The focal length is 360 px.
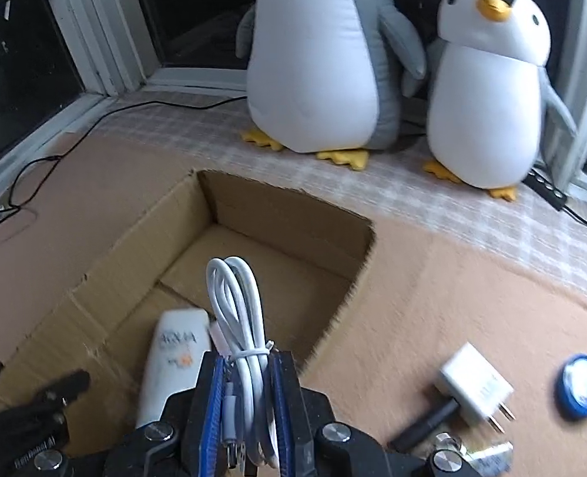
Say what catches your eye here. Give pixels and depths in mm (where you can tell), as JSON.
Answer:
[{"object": "white cable", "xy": [240, 325]}, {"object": "box", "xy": [104, 295], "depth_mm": 248}]

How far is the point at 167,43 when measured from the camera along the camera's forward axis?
1.848 ft

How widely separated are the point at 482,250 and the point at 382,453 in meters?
0.272

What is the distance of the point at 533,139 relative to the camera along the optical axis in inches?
11.12

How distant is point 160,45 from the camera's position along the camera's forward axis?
22.47 inches

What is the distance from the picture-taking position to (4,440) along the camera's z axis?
0.125m

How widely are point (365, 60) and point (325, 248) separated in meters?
0.185

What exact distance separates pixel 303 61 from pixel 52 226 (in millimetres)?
338

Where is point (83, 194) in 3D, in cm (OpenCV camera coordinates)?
(-26.1, -6.1, 39.9)

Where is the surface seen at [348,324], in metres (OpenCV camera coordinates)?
(0.041, 0.062, 0.258)

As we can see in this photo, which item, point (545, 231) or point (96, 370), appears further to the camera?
point (545, 231)

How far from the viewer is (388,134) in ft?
1.194

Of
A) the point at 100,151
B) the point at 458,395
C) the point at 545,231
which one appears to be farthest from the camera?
the point at 100,151

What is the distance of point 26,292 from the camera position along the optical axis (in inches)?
11.86

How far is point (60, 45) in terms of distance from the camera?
49.2 cm

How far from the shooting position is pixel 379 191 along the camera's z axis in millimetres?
353

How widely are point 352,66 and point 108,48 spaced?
473 mm

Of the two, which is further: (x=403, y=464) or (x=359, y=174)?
(x=359, y=174)
